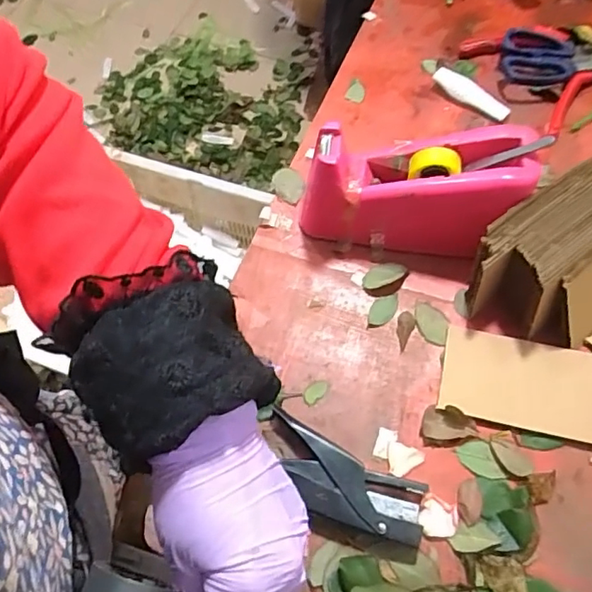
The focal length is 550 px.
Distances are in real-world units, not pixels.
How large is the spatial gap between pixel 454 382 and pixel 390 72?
0.373 m

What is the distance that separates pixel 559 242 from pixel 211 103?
56.04 inches

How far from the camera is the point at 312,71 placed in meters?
1.741

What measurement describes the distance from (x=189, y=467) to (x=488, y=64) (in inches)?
22.92

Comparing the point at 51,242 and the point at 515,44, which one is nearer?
the point at 51,242

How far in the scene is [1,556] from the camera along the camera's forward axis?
206 mm

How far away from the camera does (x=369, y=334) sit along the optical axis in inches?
19.92

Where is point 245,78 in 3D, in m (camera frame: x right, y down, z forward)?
(-0.164, -0.695, 1.794)

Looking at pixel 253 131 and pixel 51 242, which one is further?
pixel 253 131

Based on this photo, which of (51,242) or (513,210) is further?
(513,210)

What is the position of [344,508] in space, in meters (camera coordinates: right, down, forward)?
(0.037, 0.164, 0.418)

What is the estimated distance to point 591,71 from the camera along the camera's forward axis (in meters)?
0.610

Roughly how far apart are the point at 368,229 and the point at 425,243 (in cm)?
5.6

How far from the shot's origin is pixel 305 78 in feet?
5.590

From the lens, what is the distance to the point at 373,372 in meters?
0.489

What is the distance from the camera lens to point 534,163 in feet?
1.483

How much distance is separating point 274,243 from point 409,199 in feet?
0.468

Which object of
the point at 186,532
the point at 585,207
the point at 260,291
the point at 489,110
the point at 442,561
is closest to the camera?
the point at 186,532

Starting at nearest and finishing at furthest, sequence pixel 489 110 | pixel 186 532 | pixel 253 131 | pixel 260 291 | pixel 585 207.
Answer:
pixel 186 532 → pixel 585 207 → pixel 260 291 → pixel 489 110 → pixel 253 131

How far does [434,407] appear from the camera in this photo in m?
0.464

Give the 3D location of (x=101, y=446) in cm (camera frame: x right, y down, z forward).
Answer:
(-15.6, 12.1, 43.5)

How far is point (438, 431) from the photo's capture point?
1.502ft

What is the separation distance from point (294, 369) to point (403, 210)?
0.565 feet
